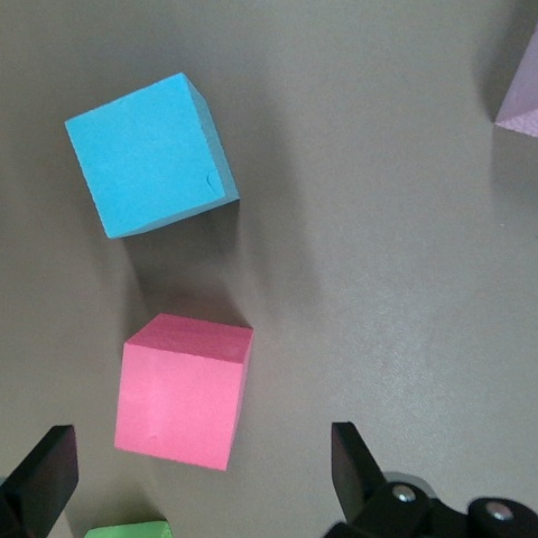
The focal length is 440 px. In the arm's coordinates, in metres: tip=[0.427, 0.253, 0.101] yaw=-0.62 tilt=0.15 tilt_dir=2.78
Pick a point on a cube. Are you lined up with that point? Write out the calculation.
Cube: at (184, 364)
Going straight down, the gripper lands at: (223, 380)
Offset right in the picture: about -0.019 m
Offset up in the picture: about 0.007 m
Picture right, in the arm's axes = (cos(yaw), sin(yaw)) = (cos(-0.62), sin(-0.62)) = (0.814, -0.581)
Picture up, in the arm's axes = (-sin(yaw), cos(yaw)) = (0.581, 0.814)
Move = offset right * picture right + offset up * picture up = -0.019 * (0.814, -0.581) + 0.007 * (0.581, 0.814) = (-0.011, 0.017) m
Goal = tip + move = (0.427, 0.253) + (-0.011, 0.017) = (0.416, 0.270) m
Distance to move = sqrt((-0.011)^2 + 0.017^2) = 0.02025 m
Lined up (within 0.02 m)? 0.02025 >= 0.02, so no
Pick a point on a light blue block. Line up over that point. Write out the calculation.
Light blue block: at (149, 151)
Going straight down, the gripper lands at: (223, 380)
Offset right in the picture: about -0.033 m
Offset up in the picture: about 0.108 m
Picture right, in the arm's axes = (cos(yaw), sin(yaw)) = (cos(-0.62), sin(-0.62)) = (0.814, -0.581)
Picture up, in the arm's axes = (-sin(yaw), cos(yaw)) = (0.581, 0.814)
Move = offset right * picture right + offset up * picture up = -0.033 * (0.814, -0.581) + 0.108 * (0.581, 0.814) = (0.036, 0.107) m
Goal = tip + move = (0.427, 0.253) + (0.036, 0.107) = (0.463, 0.360) m
Distance to move = sqrt(0.036^2 + 0.107^2) = 0.113 m
Lined up already (within 0.02 m)? 0.113 >= 0.02, so no
